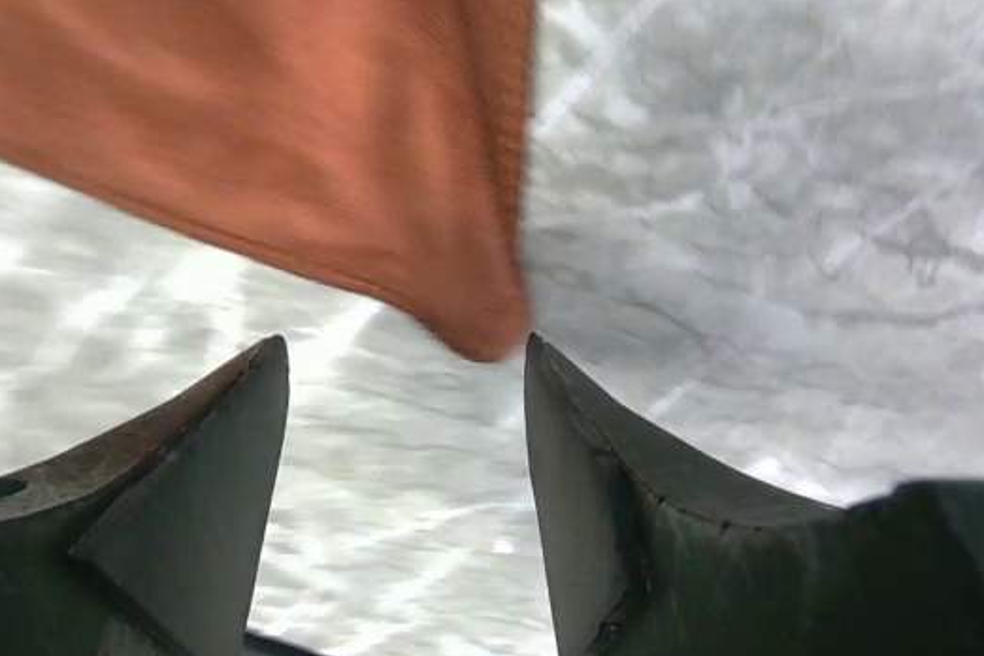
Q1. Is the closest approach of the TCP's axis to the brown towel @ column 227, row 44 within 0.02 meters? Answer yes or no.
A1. no

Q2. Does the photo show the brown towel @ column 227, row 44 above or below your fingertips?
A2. above

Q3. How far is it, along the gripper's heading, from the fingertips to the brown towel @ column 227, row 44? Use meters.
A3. approx. 0.058 meters

